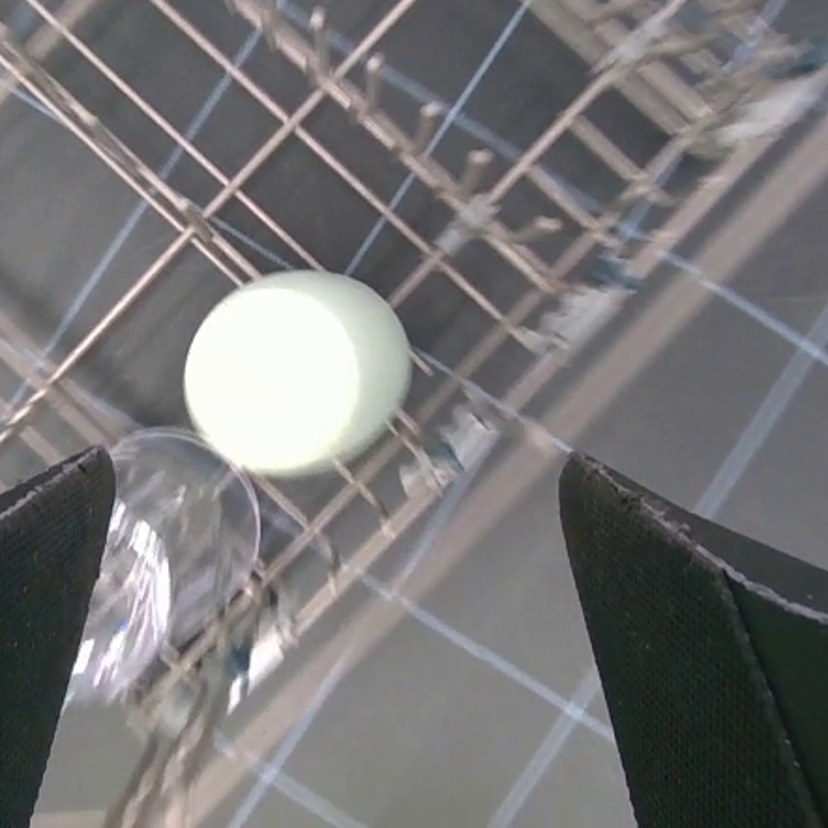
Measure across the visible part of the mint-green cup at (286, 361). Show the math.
Physical size ~ 6.6 cm
Edge pixels: (222, 297), (369, 444)
Size in pixels = sqrt((369 - 222)**2 + (444 - 297)**2) = 208 px
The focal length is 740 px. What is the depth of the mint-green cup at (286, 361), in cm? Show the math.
Depth = focal length * physical size / size in pixels = 740 * 6.6 / 208 = 23.5 cm
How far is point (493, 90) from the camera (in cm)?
36.4
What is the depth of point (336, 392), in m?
0.216
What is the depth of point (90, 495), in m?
0.137
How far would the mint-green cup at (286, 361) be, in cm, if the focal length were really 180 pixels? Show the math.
Depth = focal length * physical size / size in pixels = 180 * 6.6 / 208 = 5.7 cm
